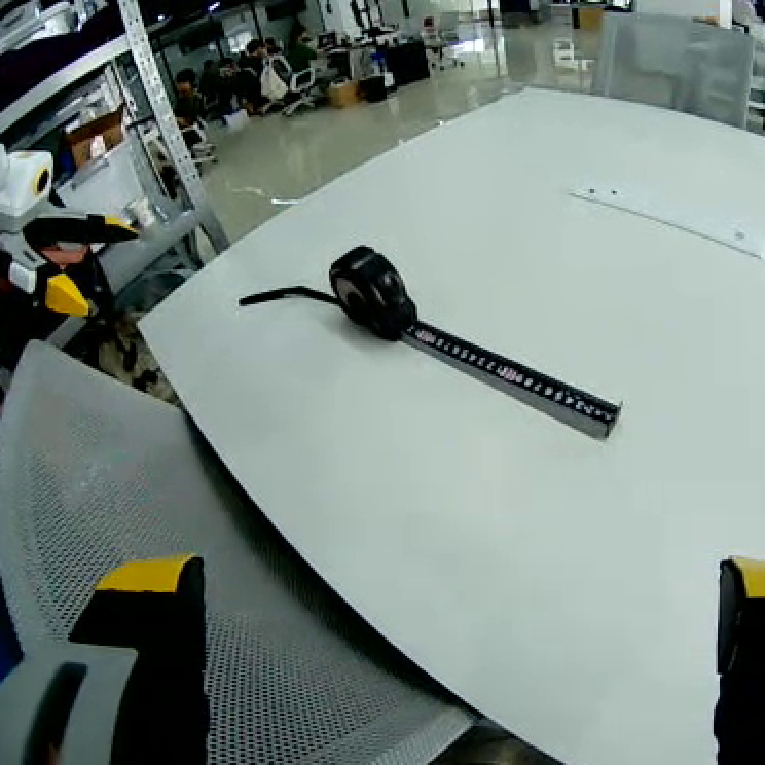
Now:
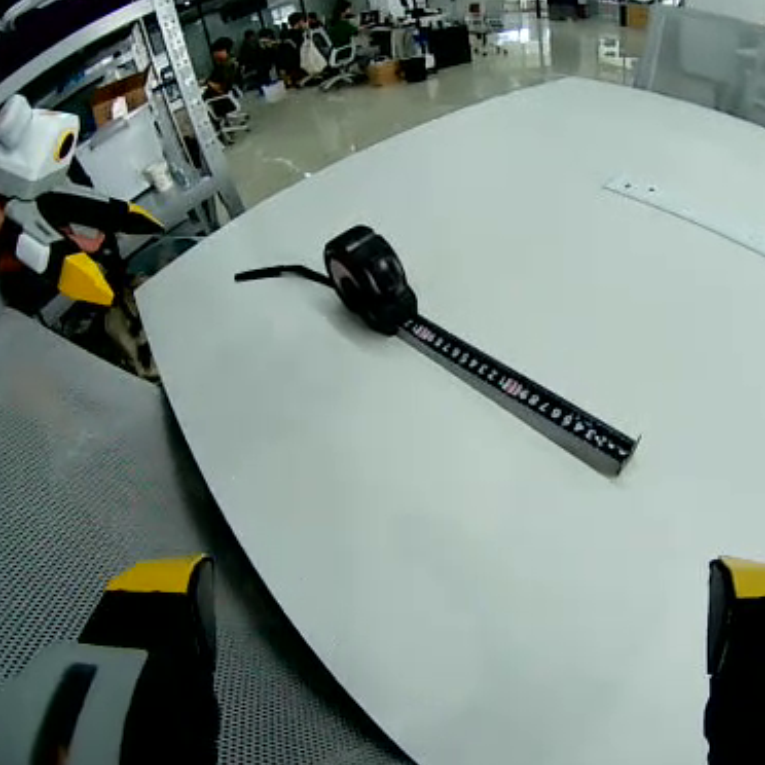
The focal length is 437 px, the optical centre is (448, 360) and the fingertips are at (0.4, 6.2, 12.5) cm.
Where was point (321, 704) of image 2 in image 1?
[368, 672]
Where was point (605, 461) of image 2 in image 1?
[594, 427]
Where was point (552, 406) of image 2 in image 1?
[544, 385]
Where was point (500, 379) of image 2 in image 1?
[498, 368]
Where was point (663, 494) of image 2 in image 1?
[650, 459]
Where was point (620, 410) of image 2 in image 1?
[603, 385]
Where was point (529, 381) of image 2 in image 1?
[522, 367]
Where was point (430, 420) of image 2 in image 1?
[440, 409]
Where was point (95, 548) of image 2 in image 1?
[145, 549]
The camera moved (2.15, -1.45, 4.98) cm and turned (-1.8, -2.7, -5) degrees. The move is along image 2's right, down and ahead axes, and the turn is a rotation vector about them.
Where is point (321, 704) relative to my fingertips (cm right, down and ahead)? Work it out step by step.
In image 1: (368, 672)
Lens distortion: too large to triangulate
Estimated depth ≈ 20.1 cm
Right of the camera ≈ -7.9 cm
Down from the camera ≈ 21.4 cm
From the fingertips = (right, down, depth) - fingertips = (-7.9, 21.4, 20.1) - (0.4, 6.2, 12.5) = (-8.3, 15.2, 7.6) cm
If I closed now, would that point be between the fingertips? no
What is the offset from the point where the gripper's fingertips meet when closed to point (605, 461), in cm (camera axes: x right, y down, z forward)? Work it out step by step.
In image 1: (594, 427)
Lens distortion: too large to triangulate
Estimated depth ≈ 27.2 cm
Right of the camera ≈ 10.4 cm
Down from the camera ≈ 6.7 cm
From the fingertips = (right, down, depth) - fingertips = (10.4, 6.7, 27.2) - (0.4, 6.2, 12.5) = (10.0, 0.5, 14.7) cm
If I closed now, would that point be between the fingertips? no
